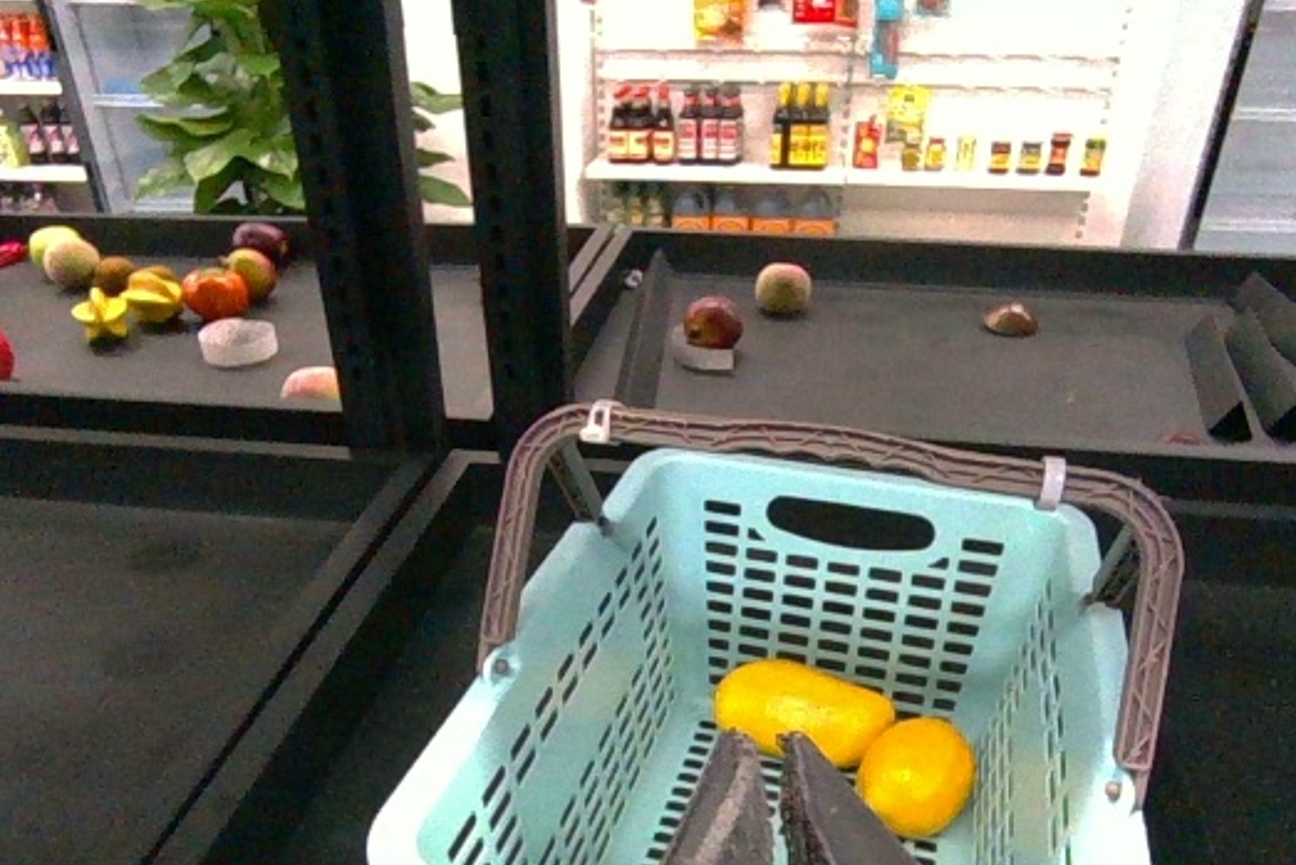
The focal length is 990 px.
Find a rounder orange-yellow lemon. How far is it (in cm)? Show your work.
Location: (918, 777)
Endpoints: (880, 736), (959, 814)
Size in the image = sqrt((959 - 880)^2 + (814 - 736)^2) = 111 px
Actual size ≈ 6.5 cm
Distance = focal length * actual size / size in the image = 990 * 6.5 / 111 = 58.0 cm
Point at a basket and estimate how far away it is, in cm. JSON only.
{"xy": [410, 841], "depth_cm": 37.8}
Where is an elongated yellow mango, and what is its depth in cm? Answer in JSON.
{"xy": [801, 705], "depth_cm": 64.0}
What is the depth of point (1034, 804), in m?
0.485
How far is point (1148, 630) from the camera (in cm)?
38.3
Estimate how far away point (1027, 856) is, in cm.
47.1
